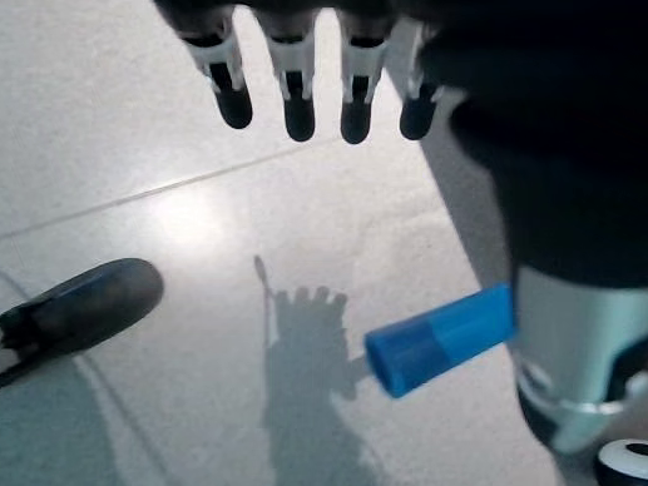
Estimate the camera's range to pixel (125, 188). Report lengths in millimeters. Return JSON. -> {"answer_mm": 488}
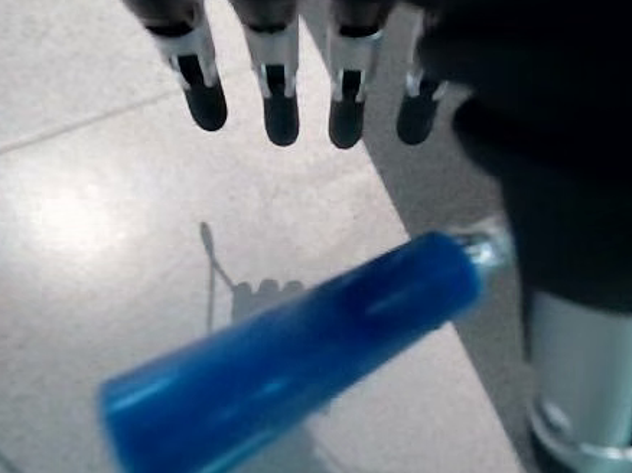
Estimate the camera's range to pixel (598, 463). Report lengths in millimeters. Return JSON. -> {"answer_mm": 100}
